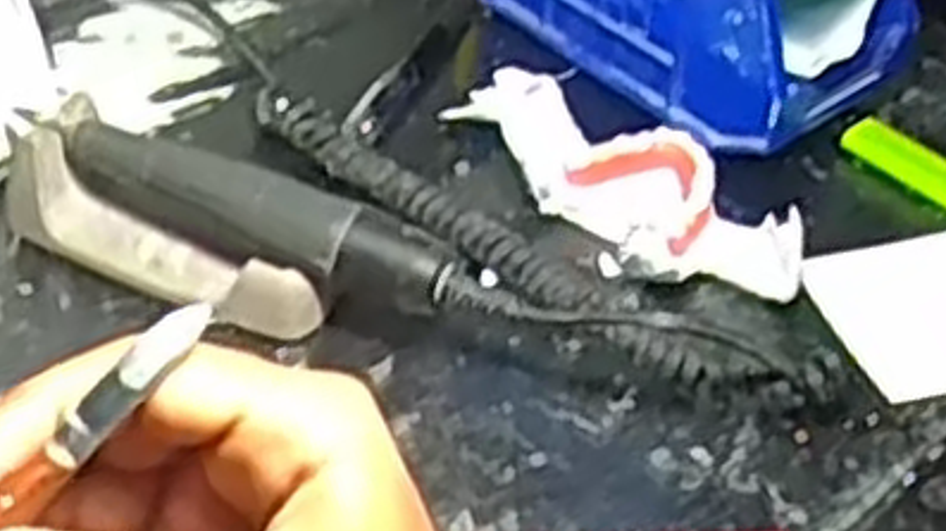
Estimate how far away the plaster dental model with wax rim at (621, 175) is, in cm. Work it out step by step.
Edge pixels: (478, 89), (791, 302)
Physical span ≈ 14.7 cm
Span in pixels = √((791 - 478)² + (302 - 89)²) = 379 px
Focal length ≈ 1600 px
Distance from the camera = focal length × physical span / span in pixels = 1600 × 14.7 / 379 = 62.1 cm
